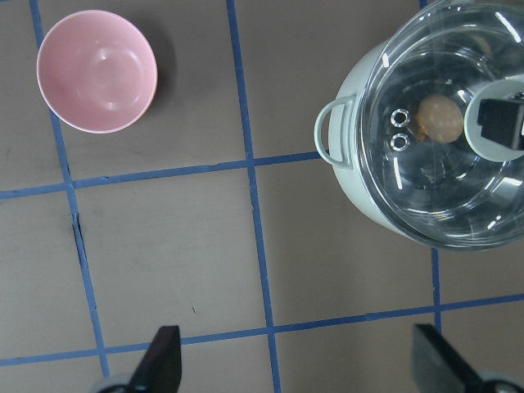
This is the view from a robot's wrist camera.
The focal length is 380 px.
The lateral and vertical move bringing the gripper in line with the egg located at (439, 116) is 182 millimetres to the right and 120 millimetres up.
Depth-wise, along the approach, the egg located at (439, 116) lies in front of the fingers by 273 millimetres.
